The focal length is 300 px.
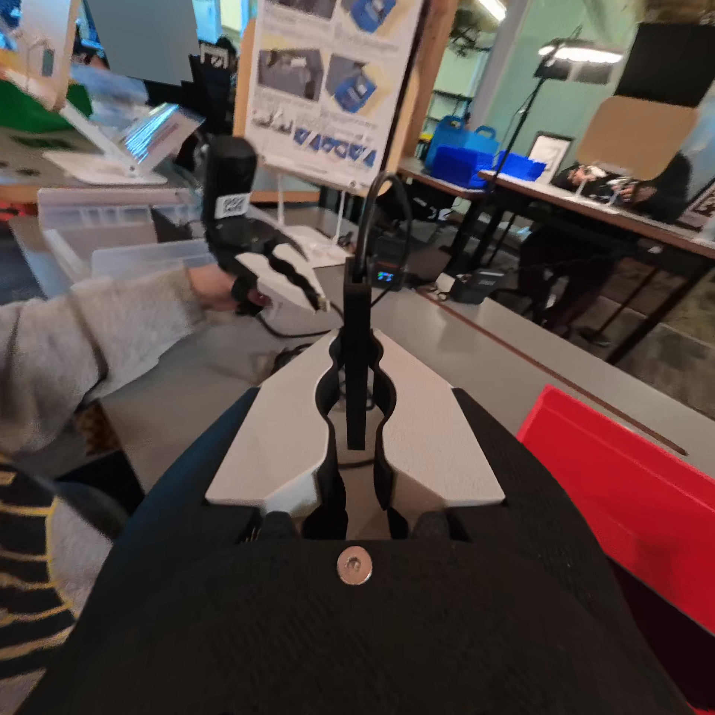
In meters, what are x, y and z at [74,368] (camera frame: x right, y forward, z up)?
(-0.280, 0.297, -0.010)

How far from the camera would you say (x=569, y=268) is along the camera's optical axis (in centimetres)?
183.5

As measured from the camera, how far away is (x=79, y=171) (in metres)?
0.636

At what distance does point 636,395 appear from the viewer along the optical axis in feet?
1.822

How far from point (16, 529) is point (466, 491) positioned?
12.42 inches

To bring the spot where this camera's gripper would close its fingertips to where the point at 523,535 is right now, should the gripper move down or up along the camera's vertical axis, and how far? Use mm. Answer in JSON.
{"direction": "down", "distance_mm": 48}

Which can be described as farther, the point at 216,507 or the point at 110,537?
the point at 110,537

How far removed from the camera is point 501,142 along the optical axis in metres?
3.367

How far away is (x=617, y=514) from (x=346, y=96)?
0.775 metres

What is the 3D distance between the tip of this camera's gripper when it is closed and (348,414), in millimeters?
42

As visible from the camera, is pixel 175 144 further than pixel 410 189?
No

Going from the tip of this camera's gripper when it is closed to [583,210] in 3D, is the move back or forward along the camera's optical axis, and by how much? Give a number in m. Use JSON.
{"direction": "forward", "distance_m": 1.207}

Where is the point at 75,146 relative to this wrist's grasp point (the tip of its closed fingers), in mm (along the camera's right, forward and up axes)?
(-730, 623, 534)

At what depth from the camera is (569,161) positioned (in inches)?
110.28

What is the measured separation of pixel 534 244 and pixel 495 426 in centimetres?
225.0

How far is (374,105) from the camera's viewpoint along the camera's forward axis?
0.572 meters

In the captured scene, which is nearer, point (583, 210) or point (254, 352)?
point (254, 352)

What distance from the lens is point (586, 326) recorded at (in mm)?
2571

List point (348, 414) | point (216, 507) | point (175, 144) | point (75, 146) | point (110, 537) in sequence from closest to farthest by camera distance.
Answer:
1. point (216, 507)
2. point (348, 414)
3. point (110, 537)
4. point (175, 144)
5. point (75, 146)

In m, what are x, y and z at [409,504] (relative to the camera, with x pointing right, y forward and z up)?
(0.012, 0.070, -0.034)

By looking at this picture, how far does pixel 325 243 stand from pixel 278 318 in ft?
1.197

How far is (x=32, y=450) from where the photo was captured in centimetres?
28.5

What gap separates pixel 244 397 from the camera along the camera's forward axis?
93 mm

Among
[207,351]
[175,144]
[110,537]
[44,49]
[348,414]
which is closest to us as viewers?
[348,414]

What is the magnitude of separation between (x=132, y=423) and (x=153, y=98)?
2.236m

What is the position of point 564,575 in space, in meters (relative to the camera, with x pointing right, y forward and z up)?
(0.036, 0.052, -0.038)

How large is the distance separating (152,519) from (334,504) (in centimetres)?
25.2
